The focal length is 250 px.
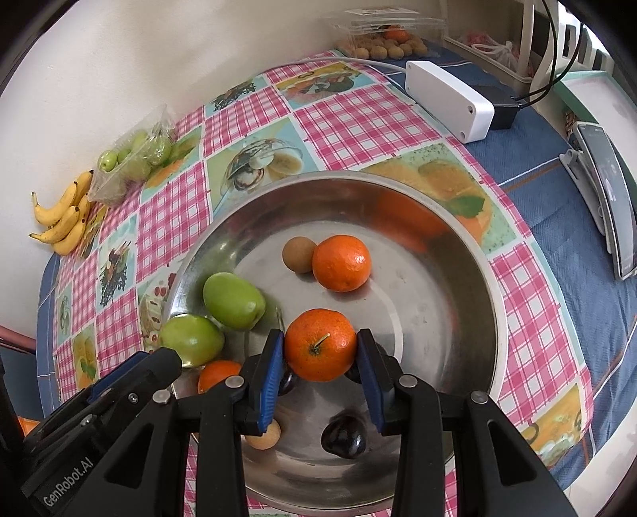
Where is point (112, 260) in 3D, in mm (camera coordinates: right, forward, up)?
(-296, 261, 19)

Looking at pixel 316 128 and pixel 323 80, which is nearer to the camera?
pixel 316 128

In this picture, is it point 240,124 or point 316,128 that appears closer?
point 316,128

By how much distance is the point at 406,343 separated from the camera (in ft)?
0.481

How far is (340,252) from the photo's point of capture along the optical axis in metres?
0.142

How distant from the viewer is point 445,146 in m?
0.186

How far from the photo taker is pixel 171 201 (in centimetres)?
25.4

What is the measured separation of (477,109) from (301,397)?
0.271 metres

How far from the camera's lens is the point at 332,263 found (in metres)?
0.144

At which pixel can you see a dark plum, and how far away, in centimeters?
(345, 434), 12.0 centimeters

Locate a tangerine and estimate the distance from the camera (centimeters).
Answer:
(321, 344), 11.1 centimeters

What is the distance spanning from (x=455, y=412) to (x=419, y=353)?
8.0 cm

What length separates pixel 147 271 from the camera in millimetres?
229

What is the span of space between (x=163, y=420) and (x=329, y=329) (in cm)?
8.2

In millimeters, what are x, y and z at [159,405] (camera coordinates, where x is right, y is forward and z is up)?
(-53, 60, -44)

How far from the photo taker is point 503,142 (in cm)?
17.2

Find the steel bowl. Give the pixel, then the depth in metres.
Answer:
[469,301], 0.127 metres

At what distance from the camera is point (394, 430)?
0.065 metres

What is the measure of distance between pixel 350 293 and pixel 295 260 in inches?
1.73

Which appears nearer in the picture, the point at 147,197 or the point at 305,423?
the point at 305,423

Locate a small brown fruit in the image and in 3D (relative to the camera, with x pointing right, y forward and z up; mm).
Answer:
(268, 439), at (-32, 130, -109)
